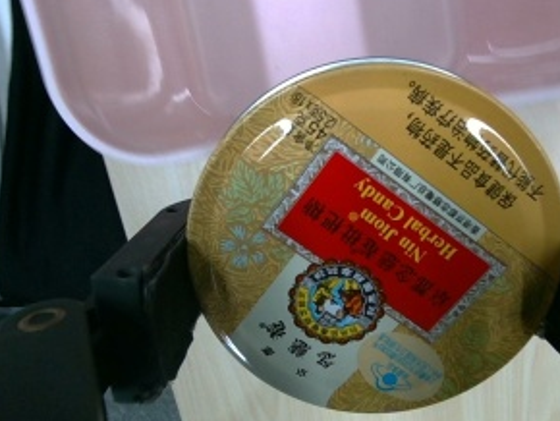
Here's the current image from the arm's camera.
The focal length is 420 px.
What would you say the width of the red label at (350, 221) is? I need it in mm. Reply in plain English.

In reality, the red label at (350, 221) is 13 millimetres wide.

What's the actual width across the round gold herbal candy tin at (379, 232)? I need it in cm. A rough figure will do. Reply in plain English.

The round gold herbal candy tin at (379, 232) is approximately 6 centimetres in width.

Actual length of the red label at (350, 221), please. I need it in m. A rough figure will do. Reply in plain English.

Along its longest axis, the red label at (350, 221) measures 0.03 metres.

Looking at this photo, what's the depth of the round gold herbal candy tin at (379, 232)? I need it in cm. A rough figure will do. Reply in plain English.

Along the camera's viewing axis, the round gold herbal candy tin at (379, 232) is 7 centimetres out.

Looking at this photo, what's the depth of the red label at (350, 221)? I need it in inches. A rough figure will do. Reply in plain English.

From where the picture was taken, the red label at (350, 221) is about 3 inches away.

